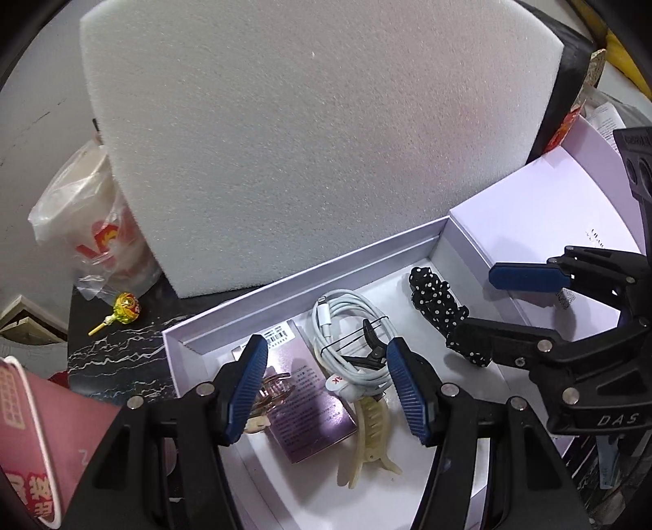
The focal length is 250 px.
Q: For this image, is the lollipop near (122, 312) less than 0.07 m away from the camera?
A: No.
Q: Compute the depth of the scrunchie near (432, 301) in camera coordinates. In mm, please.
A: Approx. 178 mm.
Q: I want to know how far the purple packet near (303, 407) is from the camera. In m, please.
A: Approx. 0.143 m.
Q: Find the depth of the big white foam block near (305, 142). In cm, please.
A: Approx. 12.5 cm.
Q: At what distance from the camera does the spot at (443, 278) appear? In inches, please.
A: Approx. 8.2 in.
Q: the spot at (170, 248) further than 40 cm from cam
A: No.
